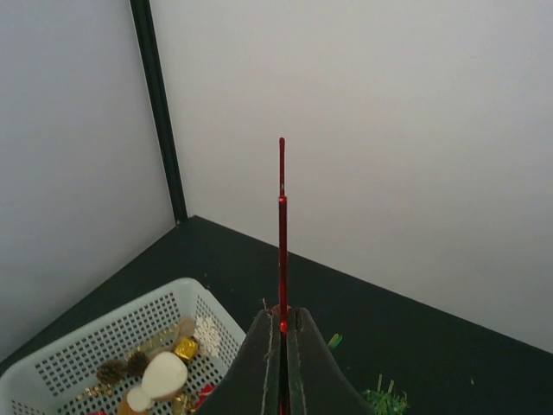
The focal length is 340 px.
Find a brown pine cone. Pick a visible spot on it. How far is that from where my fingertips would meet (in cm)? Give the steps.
Where the fingertips would meet: at (282, 326), depth ≈ 9.6 cm
Brown pine cone: at (110, 372), depth ≈ 60.7 cm
Ahead = object depth - fingertip depth = 60.7 - 9.6 = 51.1 cm
Right of the fingertips ≈ -29.8 cm
Down from the fingertips ≈ 26.3 cm
Distance = √(ahead² + right² + down²) = √(51.1² + (-29.8)² + 26.3²) = 64.7 cm
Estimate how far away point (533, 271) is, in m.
0.595
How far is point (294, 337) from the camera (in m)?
0.076
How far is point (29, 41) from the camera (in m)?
0.577
